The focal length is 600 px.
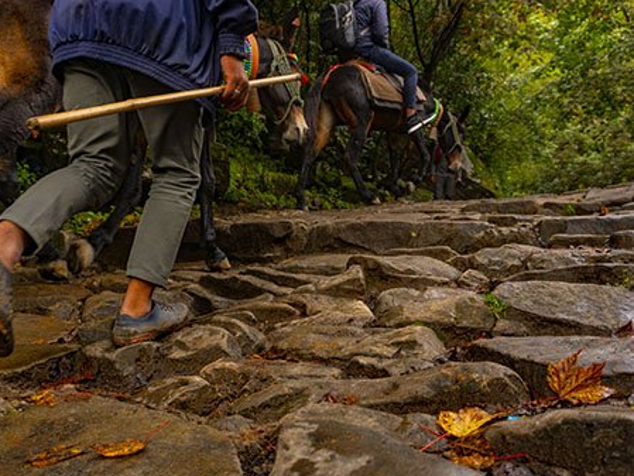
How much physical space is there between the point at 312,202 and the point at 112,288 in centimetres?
652

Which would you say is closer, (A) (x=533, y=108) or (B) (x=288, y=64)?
(B) (x=288, y=64)

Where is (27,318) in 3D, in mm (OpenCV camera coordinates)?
(-1491, 415, 3051)

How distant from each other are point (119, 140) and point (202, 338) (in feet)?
2.71

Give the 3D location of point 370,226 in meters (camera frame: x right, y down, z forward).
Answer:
(0.42, -0.09, 4.71)

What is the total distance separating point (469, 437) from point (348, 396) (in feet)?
1.36

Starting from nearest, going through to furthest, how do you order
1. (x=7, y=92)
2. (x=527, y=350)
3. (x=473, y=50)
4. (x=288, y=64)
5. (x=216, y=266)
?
(x=527, y=350) → (x=7, y=92) → (x=216, y=266) → (x=288, y=64) → (x=473, y=50)

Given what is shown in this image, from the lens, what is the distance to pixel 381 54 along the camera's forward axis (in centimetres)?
954

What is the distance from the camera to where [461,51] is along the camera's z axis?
15.3 m

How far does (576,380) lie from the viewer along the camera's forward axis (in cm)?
167

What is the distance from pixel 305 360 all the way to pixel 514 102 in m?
18.8

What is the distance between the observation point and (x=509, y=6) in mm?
13759

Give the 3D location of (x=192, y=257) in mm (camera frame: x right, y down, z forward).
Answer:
(-1039, 166, 4972)

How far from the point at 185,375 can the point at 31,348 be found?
726mm

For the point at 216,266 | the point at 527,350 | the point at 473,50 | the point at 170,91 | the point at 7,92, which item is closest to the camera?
the point at 527,350

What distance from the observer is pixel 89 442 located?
4.95ft

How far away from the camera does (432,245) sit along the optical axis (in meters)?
4.50

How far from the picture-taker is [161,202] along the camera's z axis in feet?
7.91

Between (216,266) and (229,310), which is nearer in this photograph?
(229,310)

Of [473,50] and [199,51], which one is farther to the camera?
[473,50]

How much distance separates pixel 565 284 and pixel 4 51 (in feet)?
11.4

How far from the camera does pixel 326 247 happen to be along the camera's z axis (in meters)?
4.80

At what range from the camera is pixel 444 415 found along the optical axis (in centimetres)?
154
